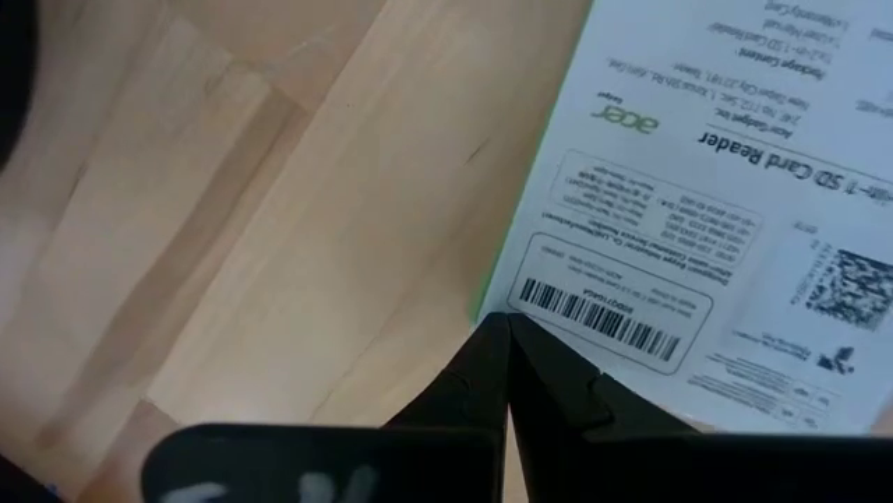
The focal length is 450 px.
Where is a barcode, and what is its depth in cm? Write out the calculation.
Location: (593, 315)
Endpoints: (523, 286), (675, 350)
Size in pixels = √((675 - 523)² + (350 - 286)²) = 165 px
Real size ≈ 3.6 cm
Distance = focal length × real size / size in pixels = 450 × 3.6 / 165 = 9.8 cm
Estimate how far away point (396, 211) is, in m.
0.11
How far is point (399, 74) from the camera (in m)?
0.11
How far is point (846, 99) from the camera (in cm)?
8.8
